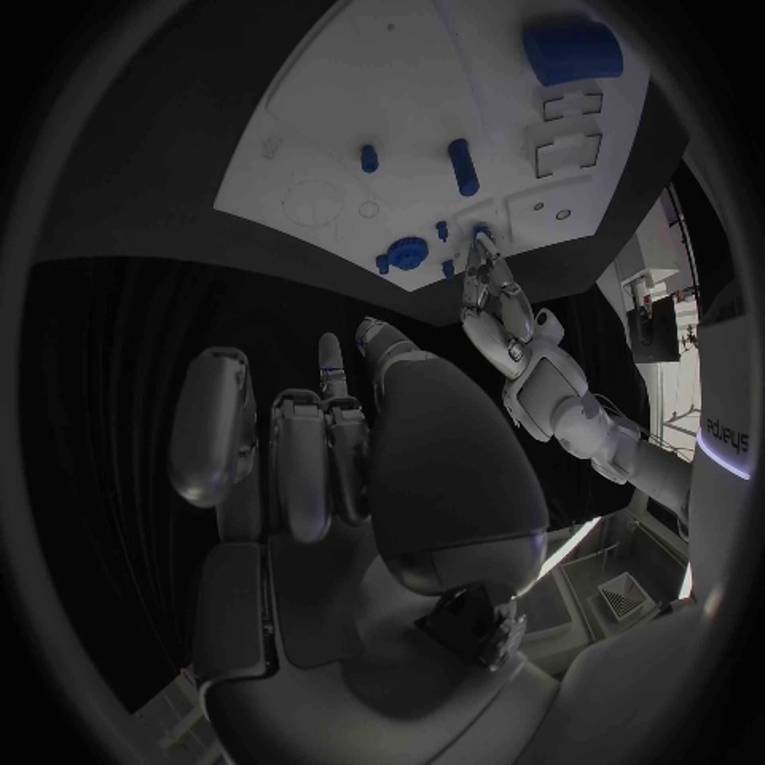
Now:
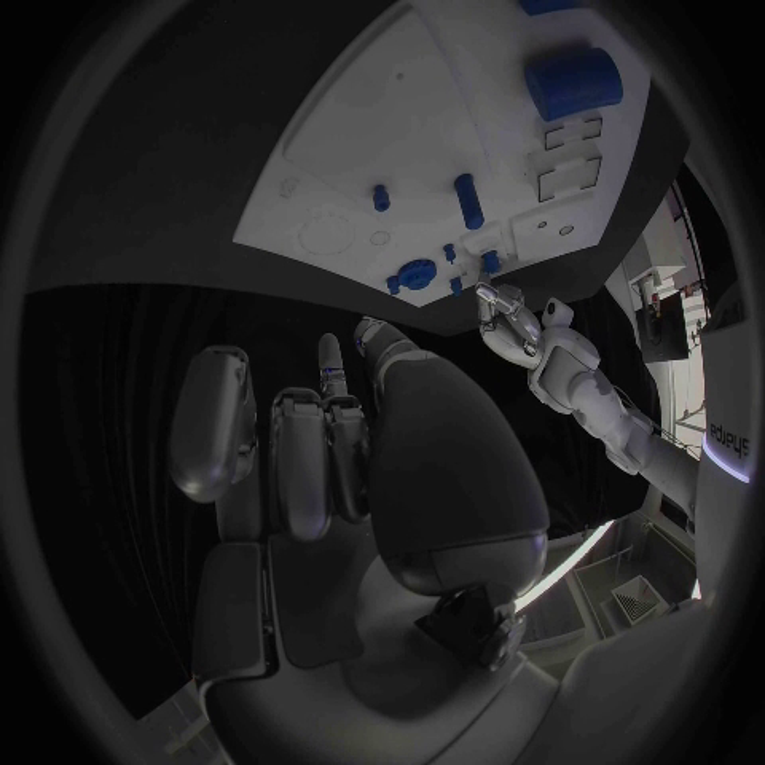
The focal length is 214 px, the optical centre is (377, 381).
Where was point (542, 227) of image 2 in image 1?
[538, 209]
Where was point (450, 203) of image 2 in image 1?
[443, 170]
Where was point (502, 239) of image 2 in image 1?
[497, 220]
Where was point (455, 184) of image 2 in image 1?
[448, 149]
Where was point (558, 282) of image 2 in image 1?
[550, 275]
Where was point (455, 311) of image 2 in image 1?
[446, 298]
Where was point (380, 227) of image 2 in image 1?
[369, 196]
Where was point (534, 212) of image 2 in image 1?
[531, 192]
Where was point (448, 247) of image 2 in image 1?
[441, 225]
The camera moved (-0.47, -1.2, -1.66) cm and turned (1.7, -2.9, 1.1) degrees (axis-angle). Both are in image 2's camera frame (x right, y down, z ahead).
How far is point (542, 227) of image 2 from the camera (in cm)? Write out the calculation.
Match in image 1: (538, 209)
Lens distortion: too large to triangulate
Estimated depth ≈ 20.2 cm
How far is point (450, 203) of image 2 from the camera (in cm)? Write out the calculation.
Match in image 1: (443, 170)
Lens distortion: too large to triangulate
Estimated depth ≈ 16.8 cm
